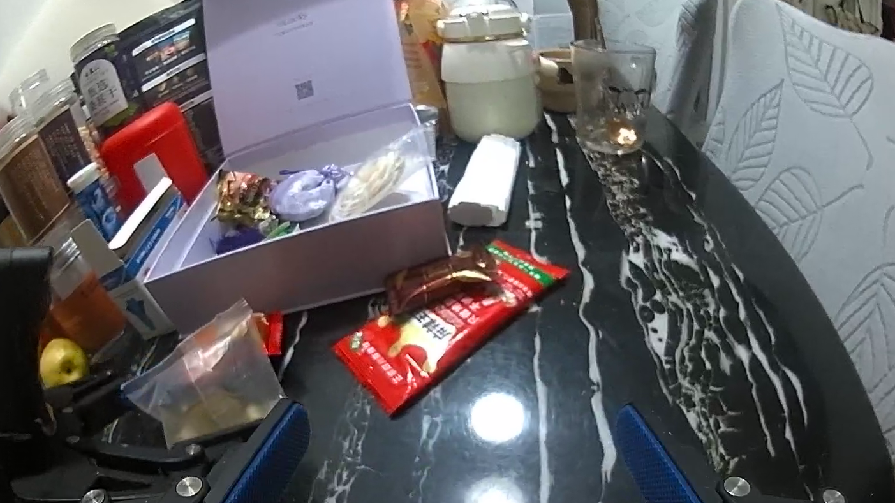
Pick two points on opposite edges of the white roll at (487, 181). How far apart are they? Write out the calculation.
Actual span ≈ 4.3 cm
Edges: (462, 176), (513, 187)
Apparent span = √((513 - 462)² + (187 - 176)²) = 52 px
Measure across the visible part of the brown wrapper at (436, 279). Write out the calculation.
Actual span ≈ 6.8 cm
Edges: (387, 297), (494, 260)
Apparent span = √((494 - 387)² + (297 - 260)²) = 113 px
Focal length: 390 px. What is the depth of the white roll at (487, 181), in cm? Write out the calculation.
Distance from the camera = focal length × actual span / apparent span = 390 × 4.3 / 52 = 32.2 cm
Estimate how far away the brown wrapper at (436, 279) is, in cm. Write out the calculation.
Distance from the camera = focal length × actual span / apparent span = 390 × 6.8 / 113 = 23.5 cm
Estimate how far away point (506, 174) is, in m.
0.320
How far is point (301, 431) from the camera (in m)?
0.105
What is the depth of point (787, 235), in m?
0.272
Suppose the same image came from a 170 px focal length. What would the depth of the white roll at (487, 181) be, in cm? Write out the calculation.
Distance from the camera = focal length × actual span / apparent span = 170 × 4.3 / 52 = 14.1 cm
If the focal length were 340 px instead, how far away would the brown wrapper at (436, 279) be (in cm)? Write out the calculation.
Distance from the camera = focal length × actual span / apparent span = 340 × 6.8 / 113 = 20.5 cm
